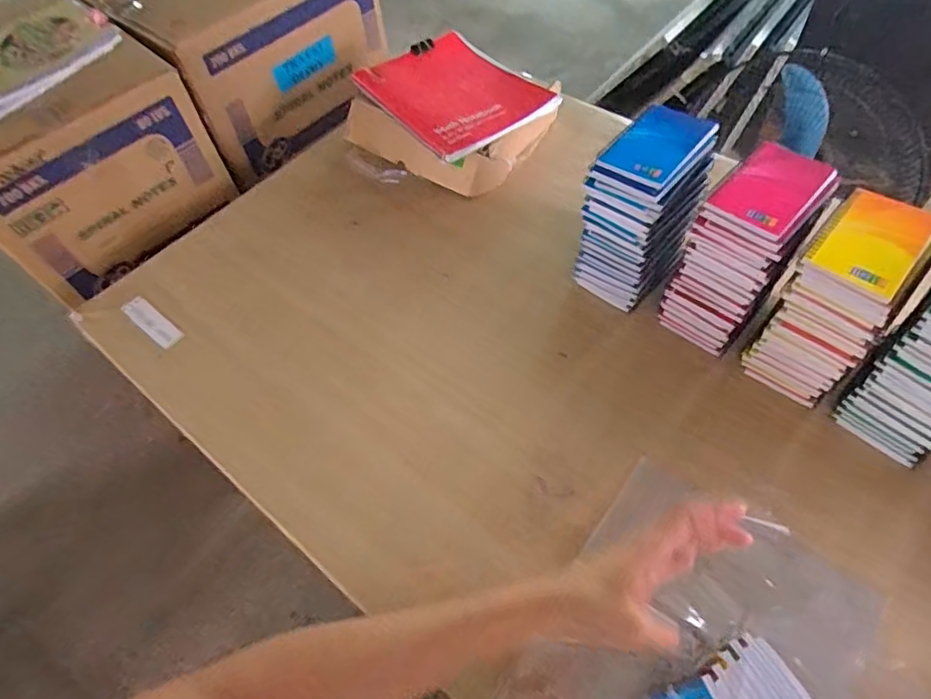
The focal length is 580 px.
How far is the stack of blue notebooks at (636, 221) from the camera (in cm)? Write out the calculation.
Edge pixels: (676, 110), (598, 298)
True size ≈ 25.5 cm
Apparent size = √((676 - 598)² + (298 - 110)²) = 204 px
Distance from the camera = focal length · true size / apparent size = 580 · 25.5 / 204 = 72.5 cm
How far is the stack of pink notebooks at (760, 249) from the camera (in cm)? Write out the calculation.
Edge pixels: (797, 153), (676, 334)
True size ≈ 25.4 cm
Apparent size = √((797 - 676)² + (334 - 153)²) = 218 px
Distance from the camera = focal length · true size / apparent size = 580 · 25.4 / 218 = 67.6 cm
